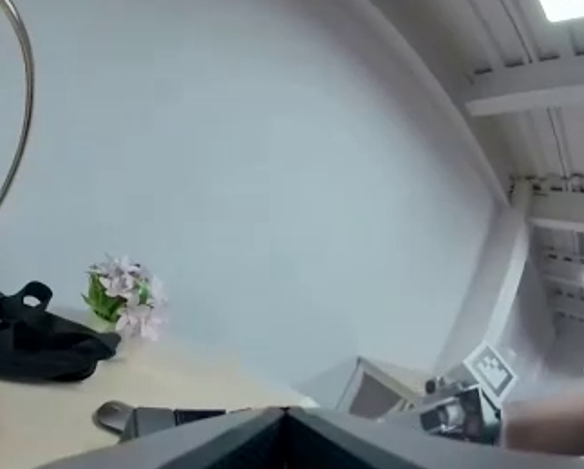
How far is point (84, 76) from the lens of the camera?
801mm

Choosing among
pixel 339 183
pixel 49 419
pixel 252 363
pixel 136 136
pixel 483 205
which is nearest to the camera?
pixel 49 419

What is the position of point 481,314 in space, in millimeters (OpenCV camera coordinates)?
(1763, 677, 2189)

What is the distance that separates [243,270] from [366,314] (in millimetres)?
857

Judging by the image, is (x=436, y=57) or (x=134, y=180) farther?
(x=436, y=57)

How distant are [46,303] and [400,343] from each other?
6.653ft

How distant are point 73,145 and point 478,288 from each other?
3064mm

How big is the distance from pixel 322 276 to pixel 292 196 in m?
0.441

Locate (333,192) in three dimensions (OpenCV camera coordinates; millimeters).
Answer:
(209, -211, 1382)

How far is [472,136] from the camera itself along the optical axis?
1.855 metres

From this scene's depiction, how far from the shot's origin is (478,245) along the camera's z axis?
7.494 feet

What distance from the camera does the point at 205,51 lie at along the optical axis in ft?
3.318

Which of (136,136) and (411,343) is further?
(411,343)

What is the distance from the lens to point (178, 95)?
98.2 cm

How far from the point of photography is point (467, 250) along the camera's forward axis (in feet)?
7.151

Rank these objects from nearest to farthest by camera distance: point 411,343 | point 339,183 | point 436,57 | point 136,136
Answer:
point 136,136 → point 339,183 → point 436,57 → point 411,343

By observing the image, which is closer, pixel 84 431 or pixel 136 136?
pixel 84 431

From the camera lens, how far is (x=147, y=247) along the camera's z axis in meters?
0.971

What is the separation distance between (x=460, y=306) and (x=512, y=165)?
1.540 meters

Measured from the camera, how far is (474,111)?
1772 millimetres

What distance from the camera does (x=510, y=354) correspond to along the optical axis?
2446mm

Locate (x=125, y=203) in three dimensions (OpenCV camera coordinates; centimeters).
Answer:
(-61.2, -13.0, 92.1)

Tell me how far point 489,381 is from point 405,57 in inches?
73.08
